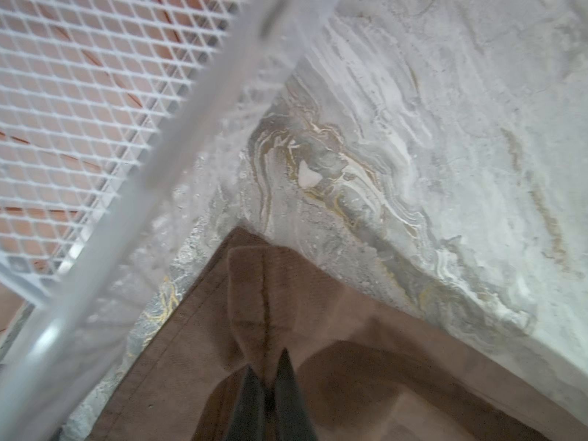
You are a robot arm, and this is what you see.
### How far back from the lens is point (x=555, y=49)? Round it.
From the lens, point (x=555, y=49) is about 23 cm away.

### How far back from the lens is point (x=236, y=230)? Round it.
From the lens, point (x=236, y=230) is about 20 cm away.

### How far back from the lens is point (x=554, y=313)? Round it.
From the lens, point (x=554, y=313) is about 23 cm away.

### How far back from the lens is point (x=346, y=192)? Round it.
From the lens, point (x=346, y=192) is about 21 cm away.

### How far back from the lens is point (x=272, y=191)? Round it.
From the lens, point (x=272, y=191) is about 20 cm away.

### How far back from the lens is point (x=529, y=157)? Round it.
From the lens, point (x=529, y=157) is about 23 cm away.

